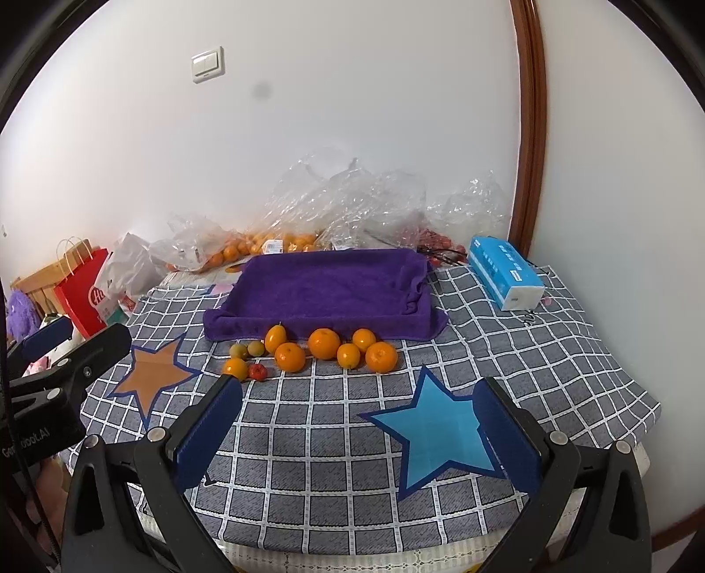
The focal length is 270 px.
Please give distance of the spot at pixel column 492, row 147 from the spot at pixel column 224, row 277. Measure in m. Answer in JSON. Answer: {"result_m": 0.721}
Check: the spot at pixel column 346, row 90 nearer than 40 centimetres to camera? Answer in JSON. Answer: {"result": false}
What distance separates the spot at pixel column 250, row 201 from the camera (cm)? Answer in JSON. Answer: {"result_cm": 62.3}
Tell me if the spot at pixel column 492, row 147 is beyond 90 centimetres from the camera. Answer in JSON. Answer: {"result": false}
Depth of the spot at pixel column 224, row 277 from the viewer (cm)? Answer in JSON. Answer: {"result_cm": 55.1}
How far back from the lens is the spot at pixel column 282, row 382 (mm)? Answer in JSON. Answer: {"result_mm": 332}
